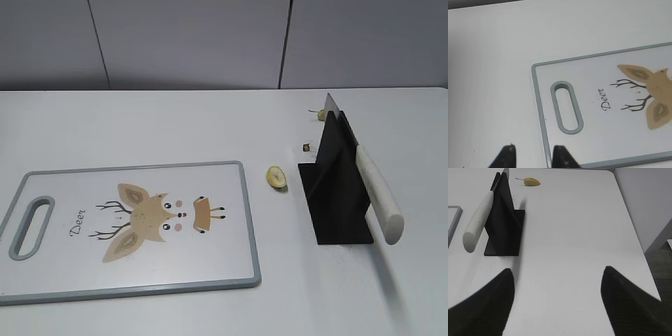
Q: How far away does the cutting board at [607, 151] sit from the point where this was shot in mm? Reply in plain English.
A: The depth is 354 mm.
Q: If you want to line up with the cutting board at [607, 151], is it a left or a right move? Reply in plain English.
A: I'm going with right.
